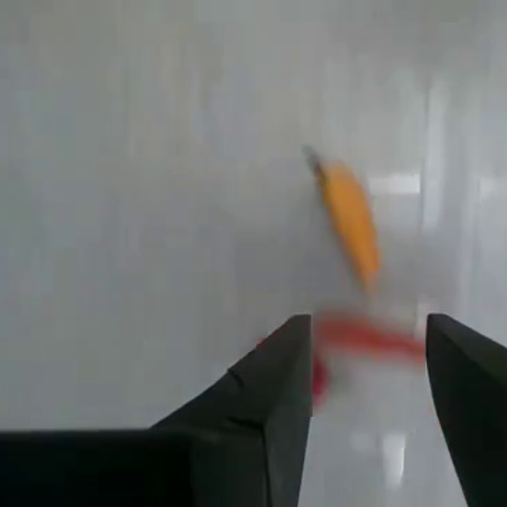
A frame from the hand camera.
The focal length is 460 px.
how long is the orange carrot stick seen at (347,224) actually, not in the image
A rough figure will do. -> 6 centimeters or so.
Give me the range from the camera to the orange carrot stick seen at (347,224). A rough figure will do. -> I'd say 20 centimeters.
